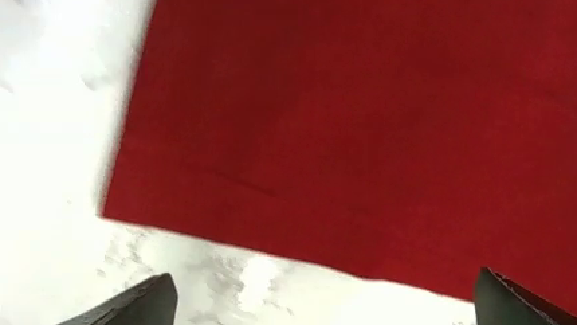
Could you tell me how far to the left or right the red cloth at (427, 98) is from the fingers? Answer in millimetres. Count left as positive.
-51

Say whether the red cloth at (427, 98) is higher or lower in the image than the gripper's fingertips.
higher

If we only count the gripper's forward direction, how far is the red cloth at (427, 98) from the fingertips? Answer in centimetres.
13.0

